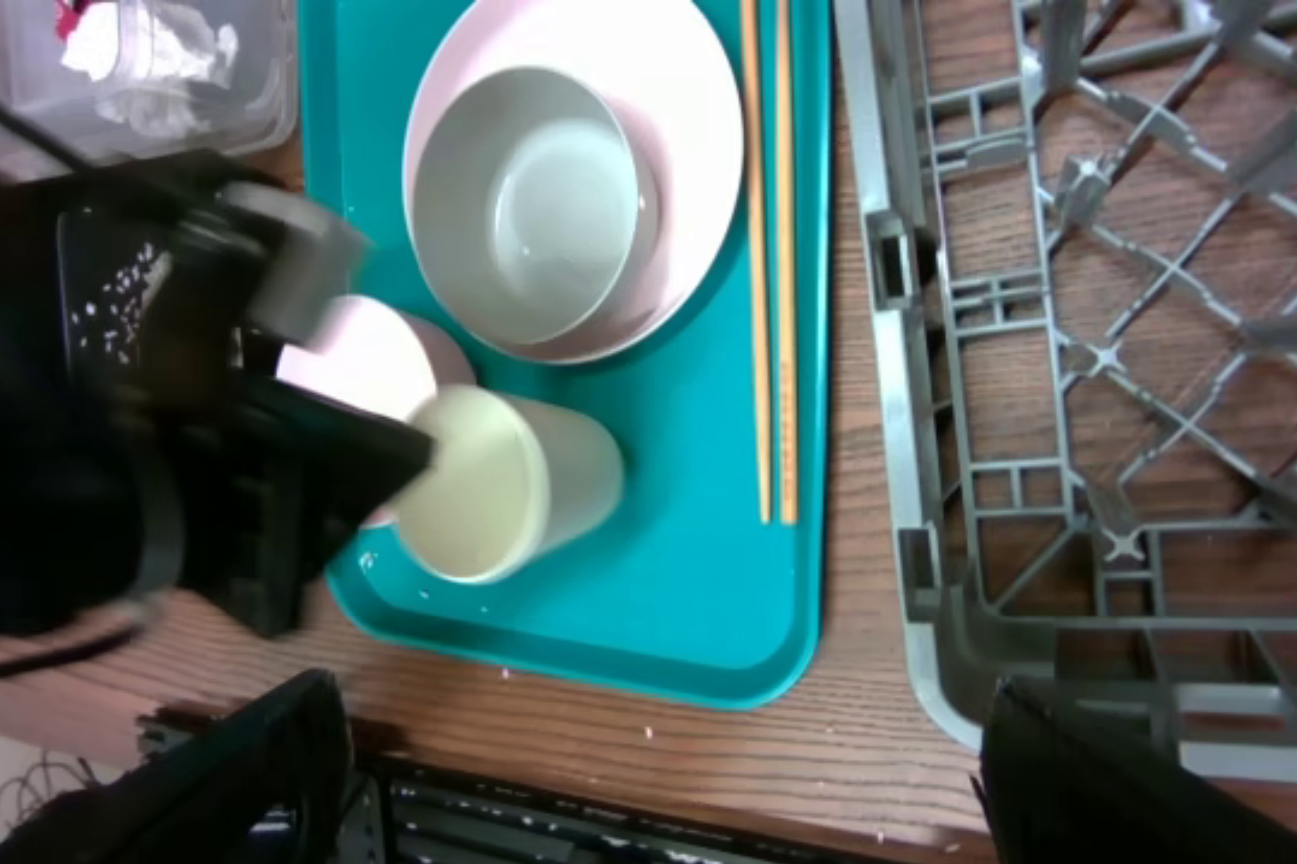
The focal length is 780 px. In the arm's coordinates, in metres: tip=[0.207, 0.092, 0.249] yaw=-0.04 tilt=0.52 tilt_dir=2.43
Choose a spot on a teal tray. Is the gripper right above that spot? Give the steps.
Teal tray: at (665, 610)
Spot straight below the gripper: (877, 494)
Error right in the image: about -0.116 m
Error up in the image: about -0.085 m
Image right, in the arm's axes = (cos(yaw), sin(yaw)) = (cos(-0.04), sin(-0.04)) = (0.999, -0.040)
Image up, in the arm's axes = (-sin(yaw), cos(yaw)) = (0.040, 0.999)
Move = error right * image right + error up * image up = -0.116 * (0.999, -0.040) + (-0.085) * (0.040, 0.999) = (-0.119, -0.080) m
Target = tip + move = (0.207, 0.092) + (-0.119, -0.080) = (0.088, 0.012) m
Length of the move = sqrt((-0.119)^2 + (-0.080)^2) = 0.143 m
Lined up (within 0.02 m)? 0.143 >= 0.02, so no
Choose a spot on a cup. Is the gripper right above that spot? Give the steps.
Cup: at (516, 489)
Spot straight below the gripper: (877, 494)
Error right in the image: about -0.138 m
Error up in the image: about -0.012 m
Image right, in the arm's axes = (cos(yaw), sin(yaw)) = (cos(-0.04), sin(-0.04)) = (0.999, -0.040)
Image up, in the arm's axes = (-sin(yaw), cos(yaw)) = (0.040, 0.999)
Move = error right * image right + error up * image up = -0.138 * (0.999, -0.040) + (-0.012) * (0.040, 0.999) = (-0.138, -0.006) m
Target = tip + move = (0.207, 0.092) + (-0.138, -0.006) = (0.069, 0.086) m
Length of the move = sqrt((-0.138)^2 + (-0.006)^2) = 0.138 m
Lined up (within 0.02 m)? 0.138 >= 0.02, so no
